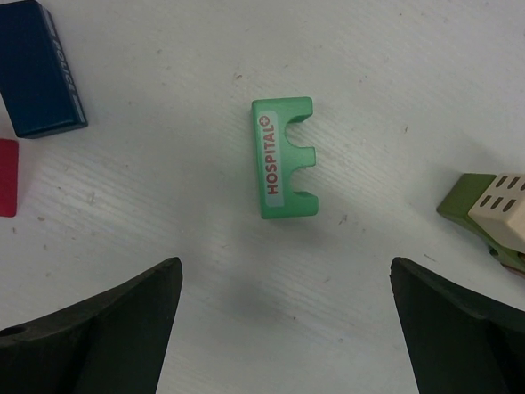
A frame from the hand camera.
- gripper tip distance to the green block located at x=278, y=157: 5.1 centimetres
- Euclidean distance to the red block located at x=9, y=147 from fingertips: 15.7 centimetres
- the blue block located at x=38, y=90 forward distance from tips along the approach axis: 7.2 centimetres
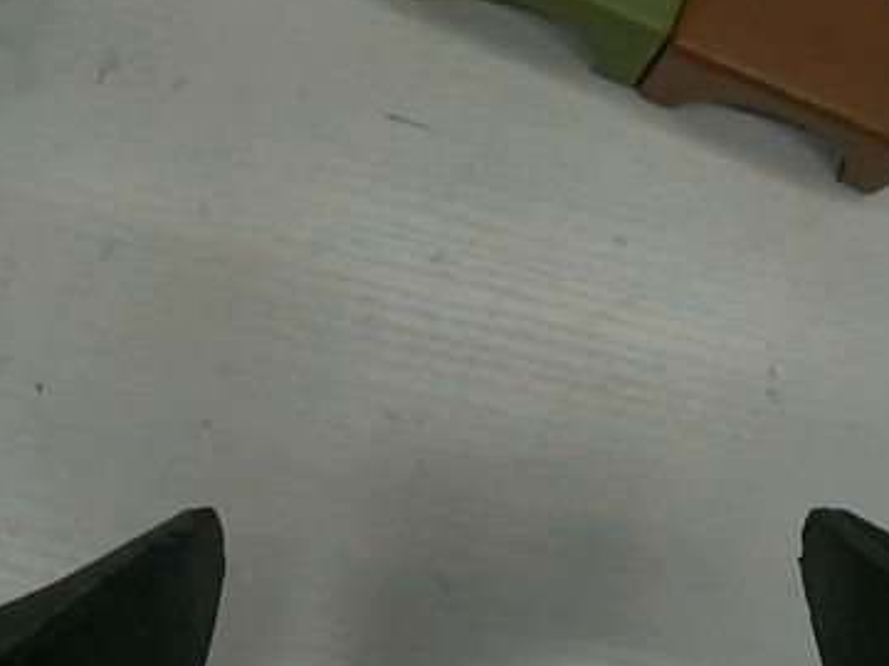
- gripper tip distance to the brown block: 10.7 centimetres
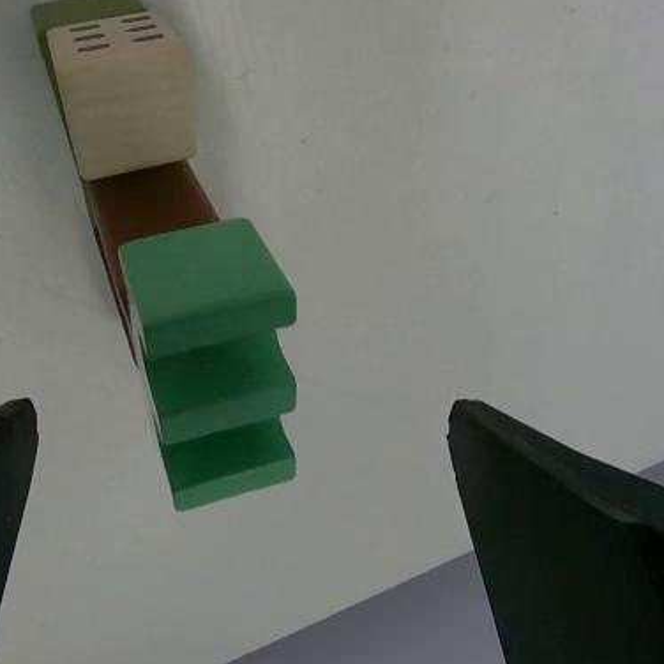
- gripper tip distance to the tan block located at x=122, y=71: 7.7 centimetres
